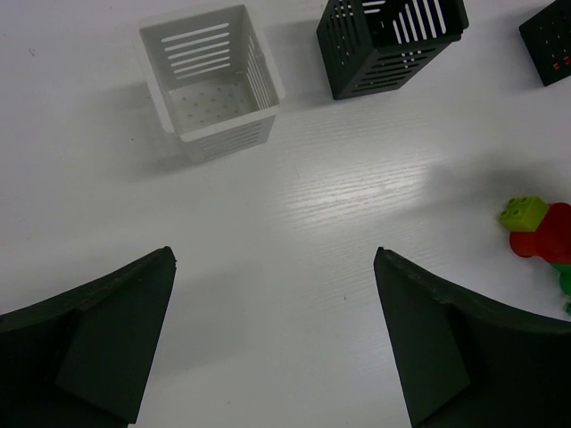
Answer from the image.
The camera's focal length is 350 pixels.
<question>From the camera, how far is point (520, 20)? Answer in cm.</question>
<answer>39.3</answer>
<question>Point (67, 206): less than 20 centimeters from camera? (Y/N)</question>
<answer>N.</answer>
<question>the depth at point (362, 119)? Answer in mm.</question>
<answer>358</answer>
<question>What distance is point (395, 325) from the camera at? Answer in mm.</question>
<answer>124</answer>
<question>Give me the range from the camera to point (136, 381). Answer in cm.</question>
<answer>11.4</answer>
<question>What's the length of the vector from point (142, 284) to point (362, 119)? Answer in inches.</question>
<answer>11.7</answer>
